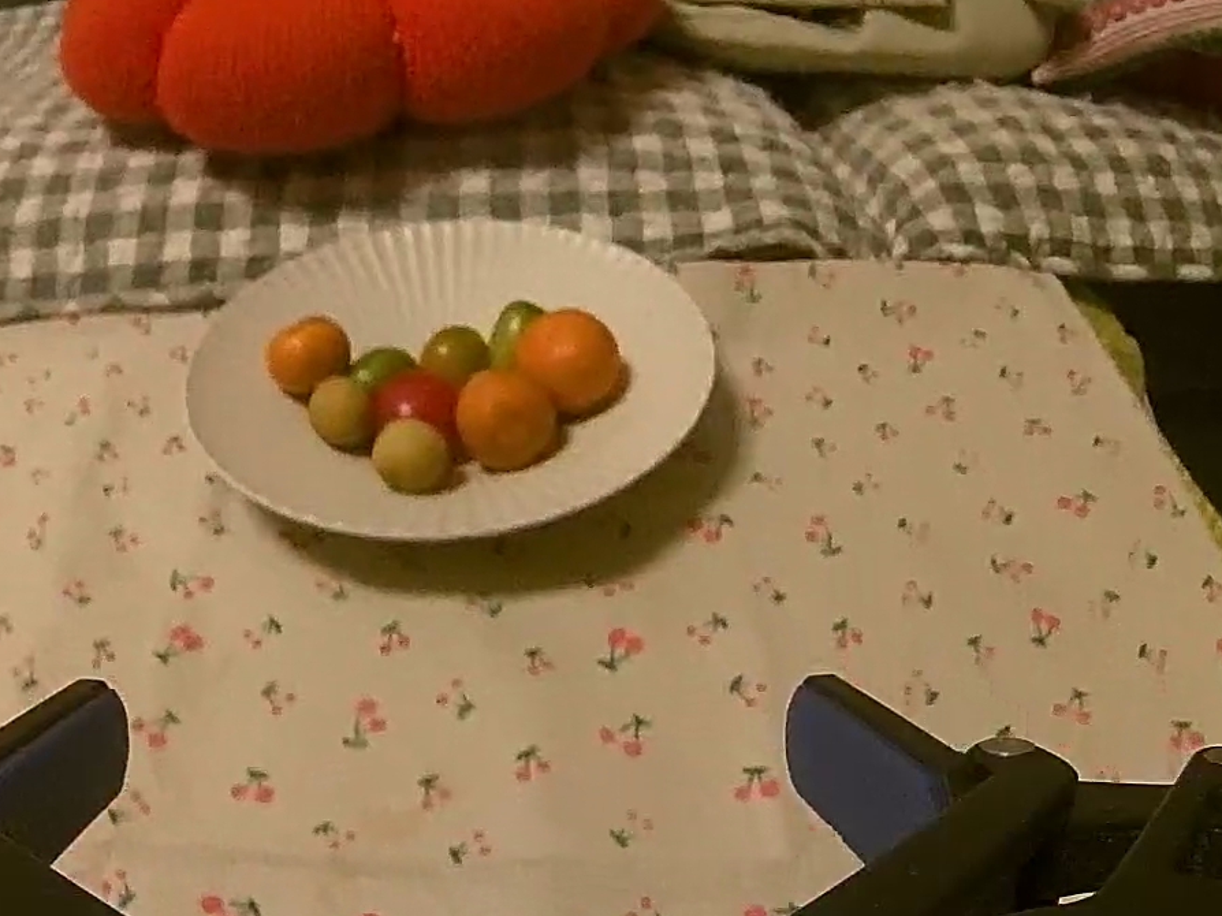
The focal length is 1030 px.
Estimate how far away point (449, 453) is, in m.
0.37
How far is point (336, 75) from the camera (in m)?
0.47
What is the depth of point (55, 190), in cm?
52.6
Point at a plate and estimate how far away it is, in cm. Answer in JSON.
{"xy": [634, 316], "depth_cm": 42.9}
